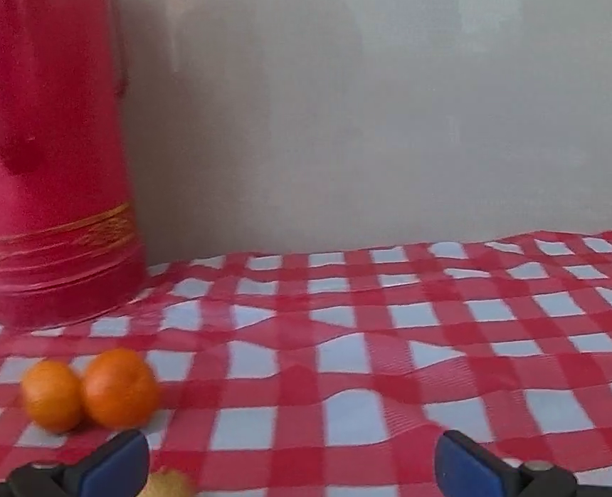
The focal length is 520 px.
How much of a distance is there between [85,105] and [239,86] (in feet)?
0.480

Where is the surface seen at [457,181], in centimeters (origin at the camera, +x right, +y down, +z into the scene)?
(13.6, -6.2, 46.5)

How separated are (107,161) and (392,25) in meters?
0.259

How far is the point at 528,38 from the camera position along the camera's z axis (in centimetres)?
42.6

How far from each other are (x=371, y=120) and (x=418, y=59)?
0.227ft

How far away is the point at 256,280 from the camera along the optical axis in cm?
40.0

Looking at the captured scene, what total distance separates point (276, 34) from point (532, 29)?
22.9 cm

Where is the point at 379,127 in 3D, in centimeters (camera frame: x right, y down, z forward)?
(6.4, -10.6, 45.1)

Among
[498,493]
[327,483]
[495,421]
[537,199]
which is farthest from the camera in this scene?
[537,199]

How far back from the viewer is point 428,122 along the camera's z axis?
1.477 feet

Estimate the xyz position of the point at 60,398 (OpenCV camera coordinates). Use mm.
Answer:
(-114, 67, 221)

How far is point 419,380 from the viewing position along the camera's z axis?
253 millimetres

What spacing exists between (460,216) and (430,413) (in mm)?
278

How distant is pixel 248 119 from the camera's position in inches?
17.70

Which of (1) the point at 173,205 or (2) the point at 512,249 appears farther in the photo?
(1) the point at 173,205

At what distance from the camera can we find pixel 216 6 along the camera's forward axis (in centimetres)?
42.1

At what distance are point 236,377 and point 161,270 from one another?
18.8cm

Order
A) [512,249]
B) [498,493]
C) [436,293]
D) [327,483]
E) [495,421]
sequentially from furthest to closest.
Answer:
[512,249]
[436,293]
[495,421]
[327,483]
[498,493]

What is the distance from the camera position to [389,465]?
0.654ft

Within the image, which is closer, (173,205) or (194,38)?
(194,38)

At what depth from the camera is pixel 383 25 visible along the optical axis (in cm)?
42.6

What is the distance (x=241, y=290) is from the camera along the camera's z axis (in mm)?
382

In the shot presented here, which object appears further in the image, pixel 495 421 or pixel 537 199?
pixel 537 199
